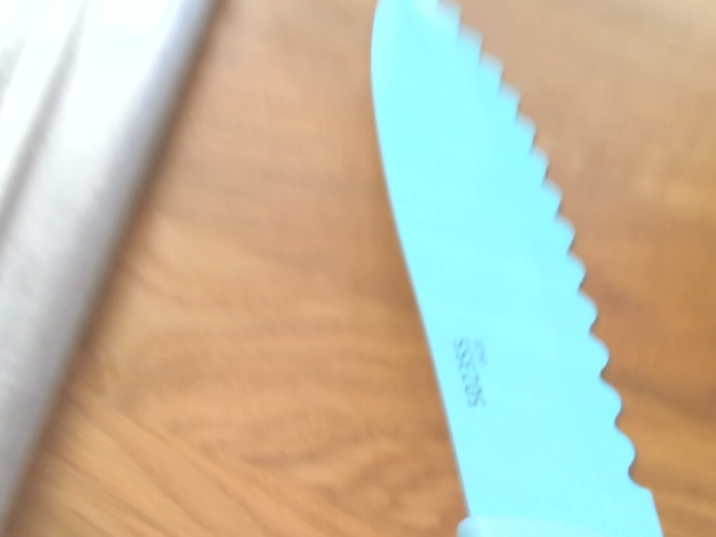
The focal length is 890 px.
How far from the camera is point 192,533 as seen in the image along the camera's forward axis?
22.0 cm

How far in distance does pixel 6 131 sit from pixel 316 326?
9.1 cm

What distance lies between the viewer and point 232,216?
8.87 inches

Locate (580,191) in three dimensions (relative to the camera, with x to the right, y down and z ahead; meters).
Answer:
(0.057, -0.020, 0.228)

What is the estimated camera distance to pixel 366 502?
0.222 m

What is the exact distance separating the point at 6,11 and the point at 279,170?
7.9 cm

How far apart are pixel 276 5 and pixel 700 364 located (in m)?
0.142

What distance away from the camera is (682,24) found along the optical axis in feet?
0.767

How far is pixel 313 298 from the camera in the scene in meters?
0.225

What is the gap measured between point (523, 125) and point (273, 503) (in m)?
0.114

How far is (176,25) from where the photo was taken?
0.226 metres

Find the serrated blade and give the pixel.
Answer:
(503,291)

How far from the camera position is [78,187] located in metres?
0.221

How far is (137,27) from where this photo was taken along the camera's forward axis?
225mm

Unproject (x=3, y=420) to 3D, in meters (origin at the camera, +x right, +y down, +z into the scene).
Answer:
(-0.084, 0.036, 0.214)
